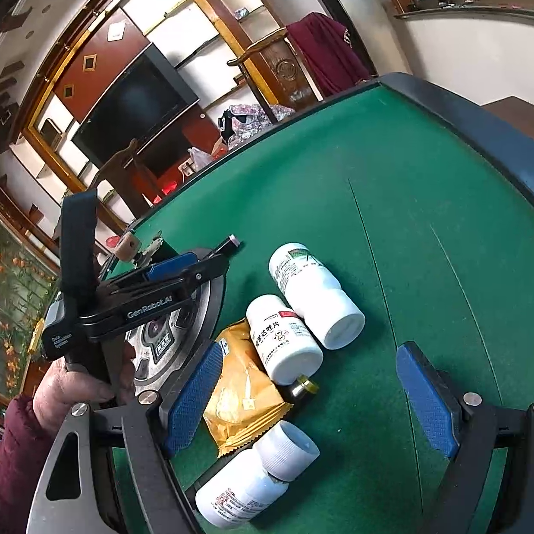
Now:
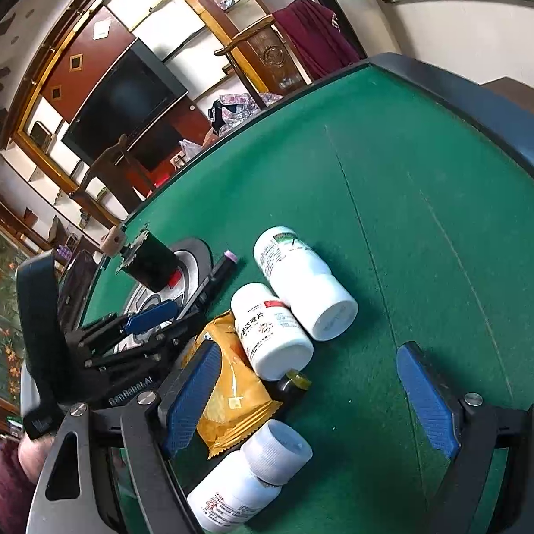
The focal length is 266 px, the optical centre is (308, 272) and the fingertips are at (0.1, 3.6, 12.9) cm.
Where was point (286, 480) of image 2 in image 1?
[294, 477]
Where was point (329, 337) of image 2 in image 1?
[338, 346]
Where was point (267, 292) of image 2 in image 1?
[281, 303]
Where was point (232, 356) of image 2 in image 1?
[247, 361]
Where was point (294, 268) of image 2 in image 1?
[308, 282]
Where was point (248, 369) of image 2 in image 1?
[262, 373]
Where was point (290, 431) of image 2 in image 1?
[298, 431]
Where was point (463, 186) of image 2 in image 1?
[464, 211]
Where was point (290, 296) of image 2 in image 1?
[304, 307]
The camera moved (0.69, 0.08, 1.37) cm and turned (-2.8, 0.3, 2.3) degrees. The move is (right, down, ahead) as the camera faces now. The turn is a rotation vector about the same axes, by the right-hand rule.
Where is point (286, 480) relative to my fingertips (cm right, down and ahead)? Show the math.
Same point in image 1: (294, 477)
Lens distortion: significant, but it mostly cancels in the depth
Without the rotation = (294, 477) rotated by (2.8, -0.3, -2.3) degrees = (301, 457)
Parallax in y = 457 - 480 = -23 px
Pixels from centre = 457 - 272 = 185 px
Depth = (focal length · move down - pixels from centre · move ahead) / parallax = (266 · 0.08 - 185 · 1.37) / (-23) = (21.28 - 253.45) / (-23) = -232.17 / (-23) = 10.1 cm
Right of the camera ≈ -1.1 cm
Down from the camera ≈ 10.2 cm
From the fingertips = (right, down, depth) - fingertips = (-1.1, 10.2, 10.1) - (0.1, 3.6, 12.9) = (-1.2, 6.6, -2.8) cm
Would closing now pinch that exact spot? no
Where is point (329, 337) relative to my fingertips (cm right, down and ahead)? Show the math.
Same point in image 1: (338, 346)
Lens distortion: small
Without the rotation = (338, 346) rotated by (2.8, -0.3, -2.3) degrees = (339, 331)
Parallax in x = 339 - 329 = 10 px
Pixels from centre = 339 - 308 = 31 px
Depth = (focal length · move right - pixels from centre · move ahead) / parallax = (266 · 0.69 - 31 · 1.37) / 10 = (183.54 - 42.47) / 10 = 141.07 / 10 = 14.1 cm
Right of the camera ≈ 1.2 cm
Down from the camera ≈ 3.6 cm
From the fingertips = (right, down, depth) - fingertips = (1.2, 3.6, 14.1) - (0.1, 3.6, 12.9) = (1.1, 0.0, 1.2) cm
Would closing now pinch that exact spot? maybe
